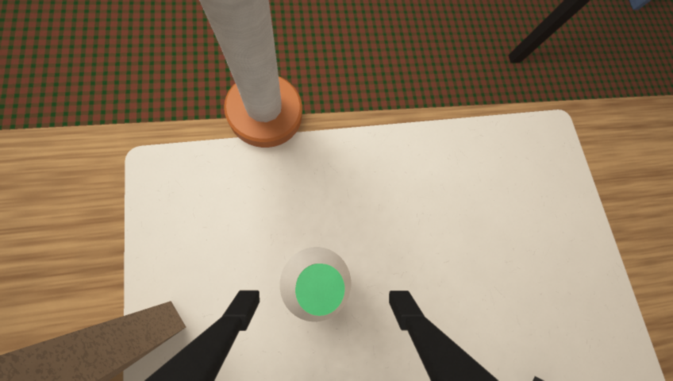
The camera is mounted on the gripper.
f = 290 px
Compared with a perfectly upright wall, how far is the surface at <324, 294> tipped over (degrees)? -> 90
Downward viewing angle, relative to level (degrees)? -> 75
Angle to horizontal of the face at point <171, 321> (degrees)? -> 90
